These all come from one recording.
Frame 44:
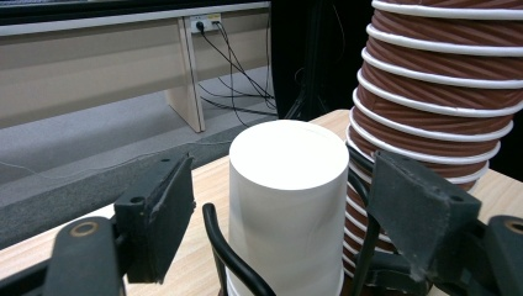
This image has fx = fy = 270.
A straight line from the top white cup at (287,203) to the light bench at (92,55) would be 1363 mm long.
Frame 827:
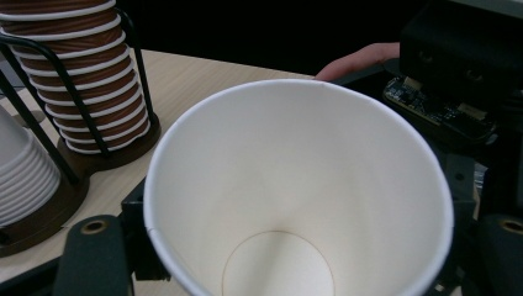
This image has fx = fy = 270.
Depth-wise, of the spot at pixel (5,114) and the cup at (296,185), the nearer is the cup at (296,185).
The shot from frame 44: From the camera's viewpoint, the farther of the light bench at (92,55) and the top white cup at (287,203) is the light bench.
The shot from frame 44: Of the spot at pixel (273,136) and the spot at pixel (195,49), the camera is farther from the spot at pixel (195,49).
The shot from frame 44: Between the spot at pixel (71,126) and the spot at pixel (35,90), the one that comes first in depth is the spot at pixel (35,90).
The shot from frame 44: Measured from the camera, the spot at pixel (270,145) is 148 mm away.
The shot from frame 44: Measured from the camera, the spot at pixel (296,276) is 135 mm away.
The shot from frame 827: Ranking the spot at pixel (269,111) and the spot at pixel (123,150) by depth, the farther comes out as the spot at pixel (123,150).
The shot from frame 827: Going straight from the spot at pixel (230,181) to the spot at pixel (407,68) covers 100 mm.
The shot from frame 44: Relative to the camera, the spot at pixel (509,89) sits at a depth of 122 mm.
